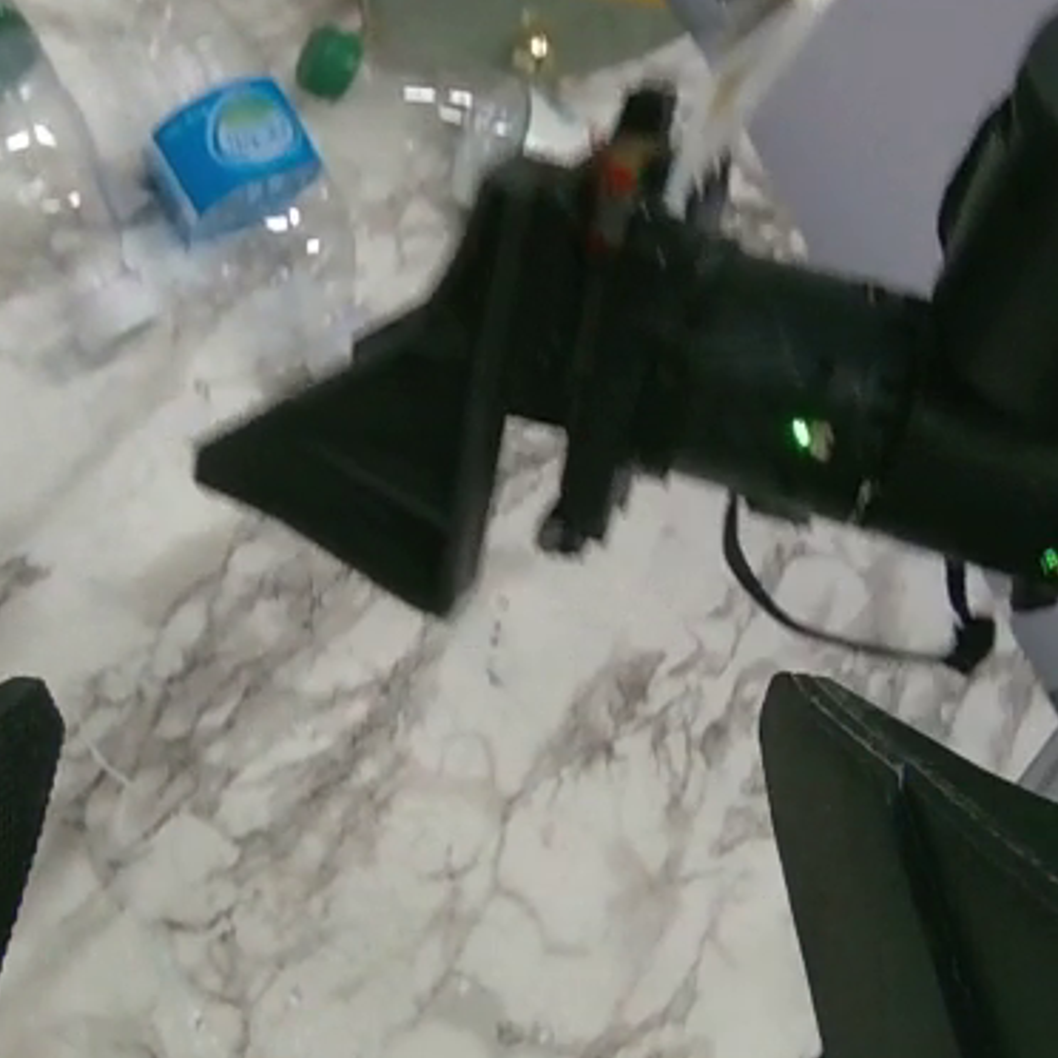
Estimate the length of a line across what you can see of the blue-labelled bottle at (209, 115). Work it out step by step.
True size ≈ 6.3 cm
Endpoints: (139, 153), (277, 80)
Size in the image = √((277 - 139)² + (153 - 80)²) = 156 px
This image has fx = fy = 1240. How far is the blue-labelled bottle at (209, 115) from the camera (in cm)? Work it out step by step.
Depth = focal length · true size / size in the image = 1240 · 6.3 / 156 = 50.1 cm
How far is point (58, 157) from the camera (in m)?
0.474
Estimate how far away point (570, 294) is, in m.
0.258
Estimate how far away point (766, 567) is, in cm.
68.6
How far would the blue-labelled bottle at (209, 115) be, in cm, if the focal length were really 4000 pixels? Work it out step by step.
Depth = focal length · true size / size in the image = 4000 · 6.3 / 156 = 161.5 cm
